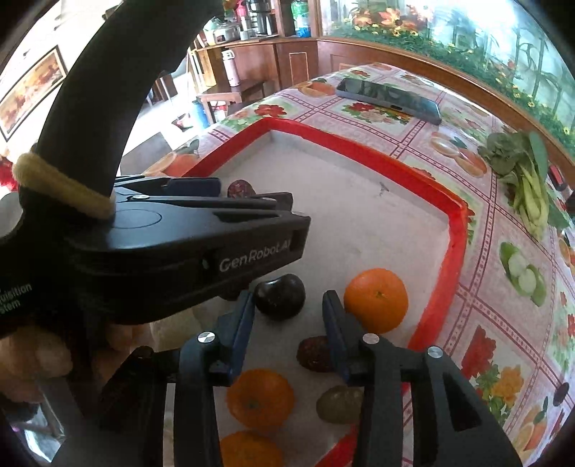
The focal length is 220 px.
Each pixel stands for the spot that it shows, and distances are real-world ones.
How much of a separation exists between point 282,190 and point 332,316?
0.375ft

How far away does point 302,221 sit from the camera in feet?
0.291

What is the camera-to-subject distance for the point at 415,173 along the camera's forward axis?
140 mm

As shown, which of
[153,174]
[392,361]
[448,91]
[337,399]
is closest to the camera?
[392,361]

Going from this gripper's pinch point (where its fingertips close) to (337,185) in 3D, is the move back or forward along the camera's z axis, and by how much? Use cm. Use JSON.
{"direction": "forward", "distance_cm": 4.6}

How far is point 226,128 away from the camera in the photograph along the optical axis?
0.771ft

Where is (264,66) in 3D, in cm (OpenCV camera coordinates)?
(-12.9, -106.0, 104.2)

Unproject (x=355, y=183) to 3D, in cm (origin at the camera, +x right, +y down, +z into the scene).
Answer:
(5.9, -4.7, 17.5)

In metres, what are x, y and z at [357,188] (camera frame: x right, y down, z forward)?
(0.059, -0.042, 0.172)

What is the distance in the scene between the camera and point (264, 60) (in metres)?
1.001

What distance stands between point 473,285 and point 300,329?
0.134 meters

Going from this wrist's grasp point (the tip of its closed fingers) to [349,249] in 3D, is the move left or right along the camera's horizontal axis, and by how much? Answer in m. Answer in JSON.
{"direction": "right", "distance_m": 0.042}

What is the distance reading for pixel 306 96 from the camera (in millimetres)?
271

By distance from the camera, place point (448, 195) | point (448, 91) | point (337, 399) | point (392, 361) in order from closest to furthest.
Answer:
point (392, 361) < point (337, 399) < point (448, 195) < point (448, 91)

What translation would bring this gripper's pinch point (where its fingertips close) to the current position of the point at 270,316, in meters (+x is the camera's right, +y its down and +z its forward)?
(-0.009, 0.006, -0.011)

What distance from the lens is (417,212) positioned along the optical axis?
0.153 metres

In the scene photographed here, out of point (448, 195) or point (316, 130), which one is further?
point (316, 130)

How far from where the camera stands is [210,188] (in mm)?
164

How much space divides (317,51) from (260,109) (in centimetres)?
114.1

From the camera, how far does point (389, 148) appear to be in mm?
203

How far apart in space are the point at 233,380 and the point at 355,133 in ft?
0.816

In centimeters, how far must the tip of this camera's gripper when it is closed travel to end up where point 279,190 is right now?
9.1

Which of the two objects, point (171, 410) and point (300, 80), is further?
point (300, 80)

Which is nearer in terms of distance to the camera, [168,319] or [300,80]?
[168,319]

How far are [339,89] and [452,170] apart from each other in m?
0.199

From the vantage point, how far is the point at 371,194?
6.58 inches

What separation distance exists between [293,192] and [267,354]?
0.122 metres
